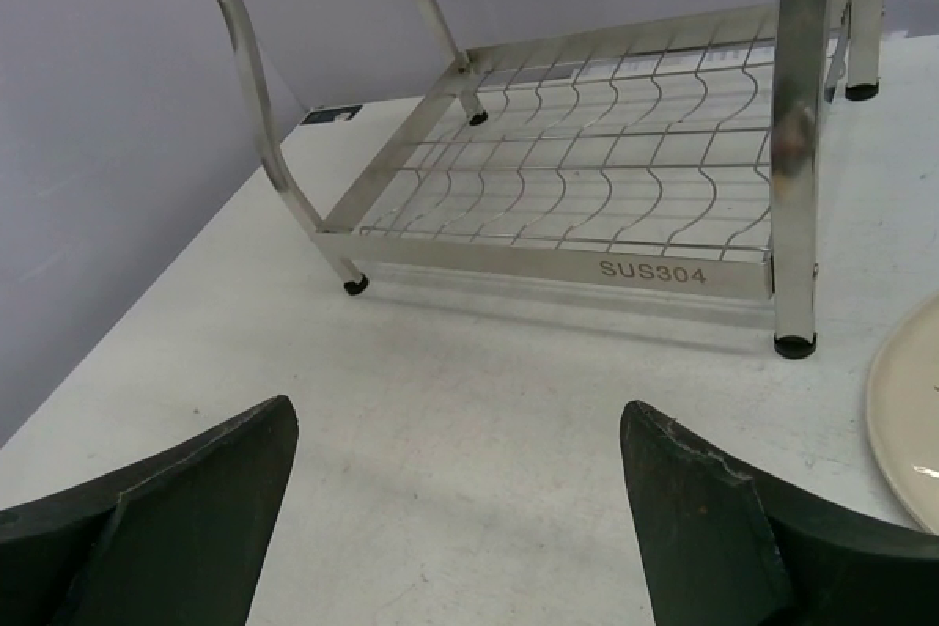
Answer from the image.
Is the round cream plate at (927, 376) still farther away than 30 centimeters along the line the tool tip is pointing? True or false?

false

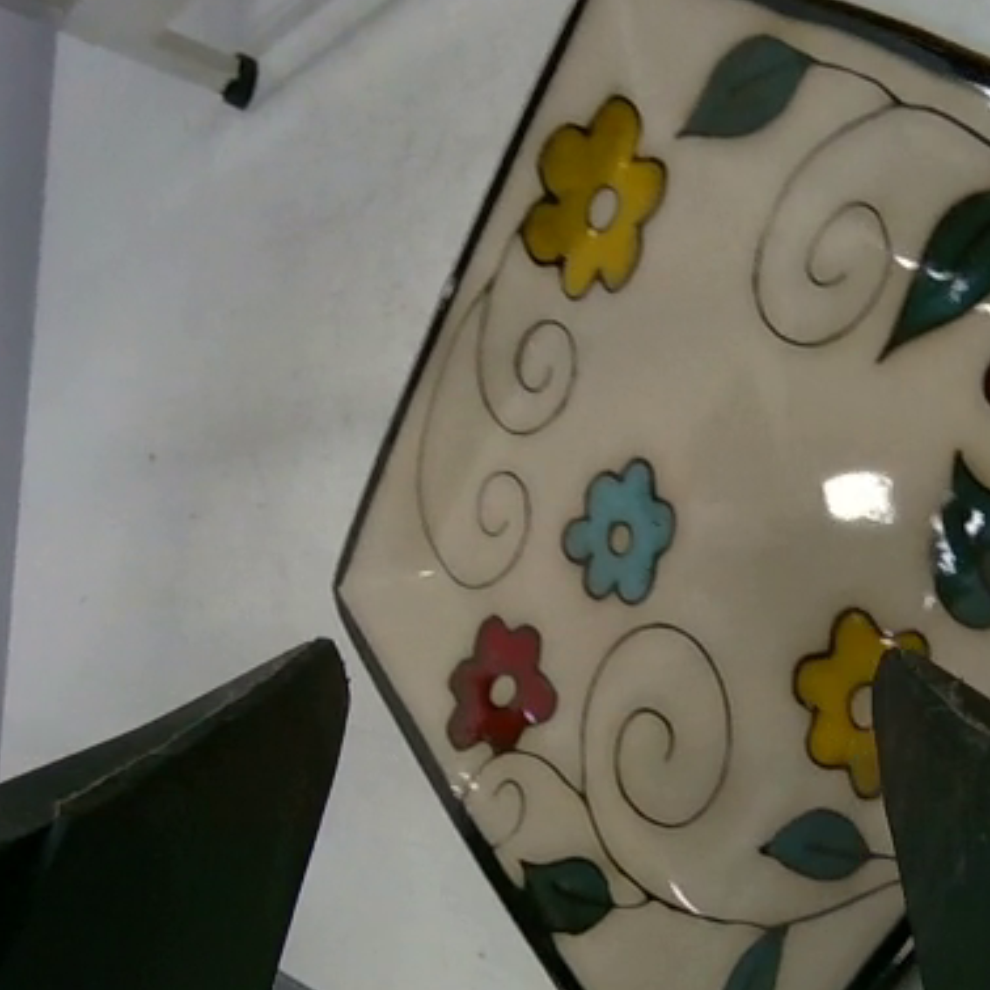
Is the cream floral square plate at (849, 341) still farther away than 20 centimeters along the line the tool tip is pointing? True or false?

false

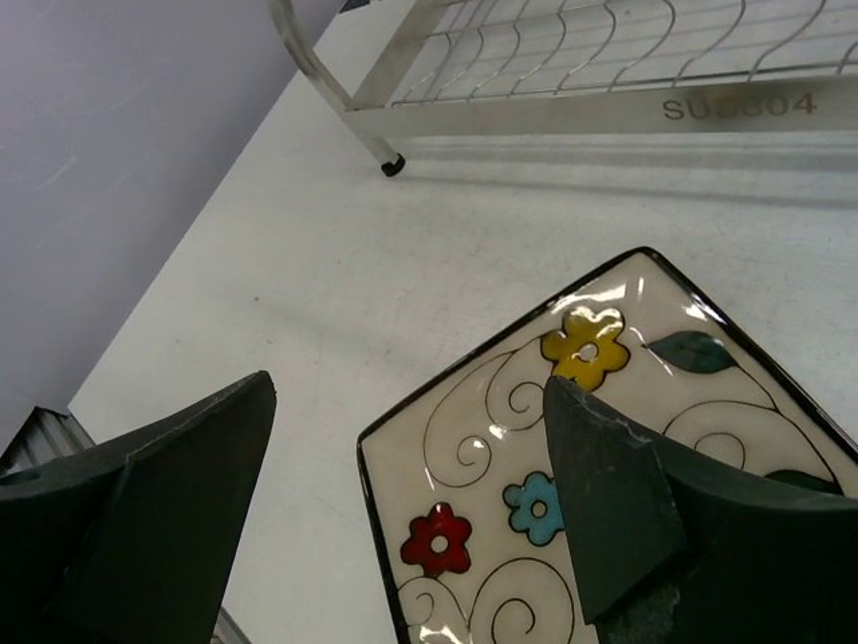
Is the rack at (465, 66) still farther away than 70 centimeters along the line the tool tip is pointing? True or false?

false

